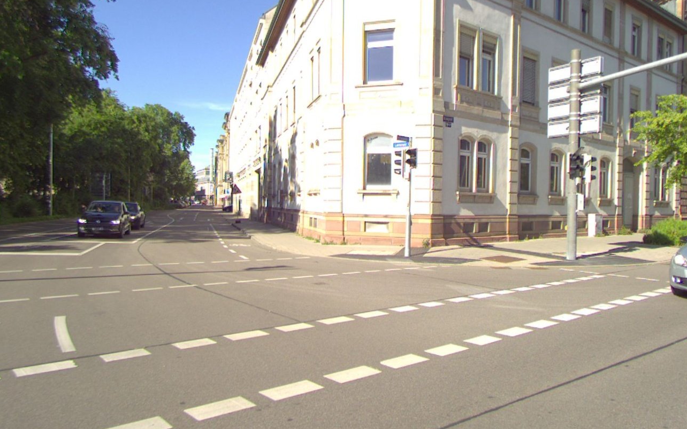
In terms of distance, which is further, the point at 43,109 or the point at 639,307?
the point at 43,109

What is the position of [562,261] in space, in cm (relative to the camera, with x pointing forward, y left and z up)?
(1564, -633, -132)

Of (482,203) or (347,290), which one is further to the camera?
(482,203)

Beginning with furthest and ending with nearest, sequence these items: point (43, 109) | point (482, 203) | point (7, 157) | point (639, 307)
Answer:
point (7, 157)
point (43, 109)
point (482, 203)
point (639, 307)

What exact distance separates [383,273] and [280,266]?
2.62m

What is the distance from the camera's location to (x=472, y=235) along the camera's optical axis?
19.6 meters

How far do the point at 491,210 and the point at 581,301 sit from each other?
1186 cm

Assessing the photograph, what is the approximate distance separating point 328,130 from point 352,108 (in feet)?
3.75

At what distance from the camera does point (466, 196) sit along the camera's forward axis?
63.7ft

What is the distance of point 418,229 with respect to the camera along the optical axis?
1823cm

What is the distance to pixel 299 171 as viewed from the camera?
2656cm

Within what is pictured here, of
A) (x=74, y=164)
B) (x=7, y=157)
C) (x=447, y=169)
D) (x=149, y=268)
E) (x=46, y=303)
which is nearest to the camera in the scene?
(x=46, y=303)

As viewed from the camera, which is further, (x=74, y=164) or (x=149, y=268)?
(x=74, y=164)

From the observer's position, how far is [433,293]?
9.31 meters

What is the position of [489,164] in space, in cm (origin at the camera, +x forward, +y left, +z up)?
(2055, -558, 185)

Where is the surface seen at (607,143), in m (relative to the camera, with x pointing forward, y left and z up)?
(26.84, -13.10, 3.38)

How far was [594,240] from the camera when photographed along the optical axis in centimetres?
2136

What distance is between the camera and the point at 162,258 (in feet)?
45.9

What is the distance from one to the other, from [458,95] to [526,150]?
5529 mm

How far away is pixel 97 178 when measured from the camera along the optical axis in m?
44.9

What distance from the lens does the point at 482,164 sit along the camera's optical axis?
68.2ft

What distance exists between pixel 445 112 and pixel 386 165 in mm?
2685

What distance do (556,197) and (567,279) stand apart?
13108 mm
